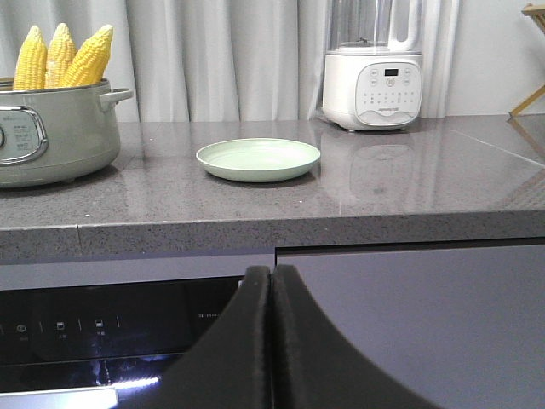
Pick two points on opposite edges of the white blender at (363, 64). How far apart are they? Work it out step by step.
True size ≈ 20.8 cm
Edges: (325, 64), (421, 65)
Size in the image = √((421 - 325)² + (65 - 64)²) = 96 px
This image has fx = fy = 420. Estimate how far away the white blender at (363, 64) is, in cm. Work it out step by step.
Depth = focal length · true size / size in the image = 420 · 20.8 / 96 = 91.0 cm
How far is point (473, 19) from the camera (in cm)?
107.0
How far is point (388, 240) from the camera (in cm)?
52.7
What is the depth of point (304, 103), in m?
1.106
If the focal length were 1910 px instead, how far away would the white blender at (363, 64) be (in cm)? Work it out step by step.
Depth = focal length · true size / size in the image = 1910 · 20.8 / 96 = 413.8 cm
